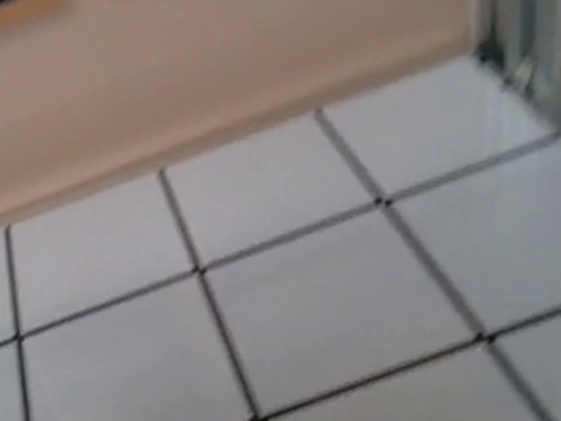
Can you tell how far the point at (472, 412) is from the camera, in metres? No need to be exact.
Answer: 0.31 metres
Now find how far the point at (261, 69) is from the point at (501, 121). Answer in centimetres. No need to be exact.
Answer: 15 centimetres
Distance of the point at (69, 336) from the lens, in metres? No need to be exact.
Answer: 0.37 metres
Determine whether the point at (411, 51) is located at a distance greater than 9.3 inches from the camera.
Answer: yep
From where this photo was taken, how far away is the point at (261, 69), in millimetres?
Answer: 498 millimetres
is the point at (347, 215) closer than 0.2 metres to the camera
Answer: nope
